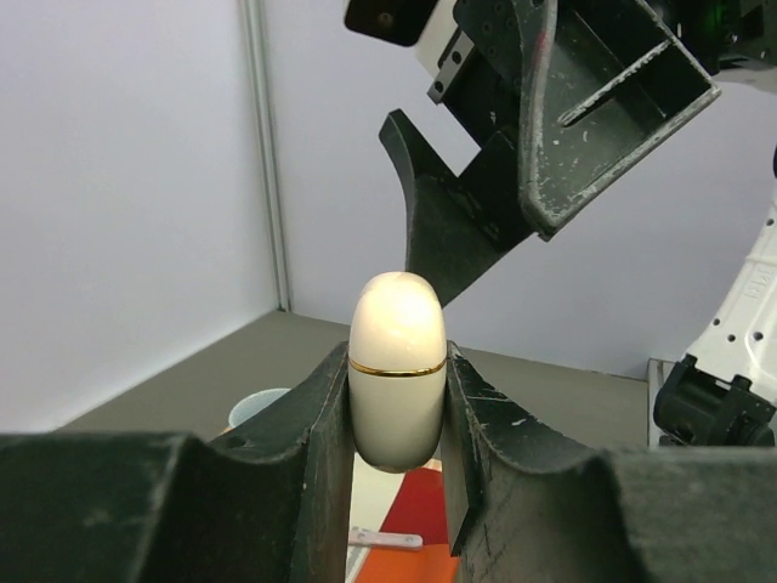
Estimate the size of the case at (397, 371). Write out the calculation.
Actual size: about 4.8 cm
Endpoints: (397, 272), (397, 473)
Apparent size = 473 - 272 = 201 px
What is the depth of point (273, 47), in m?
0.88
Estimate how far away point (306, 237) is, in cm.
97.9
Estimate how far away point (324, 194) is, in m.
0.93
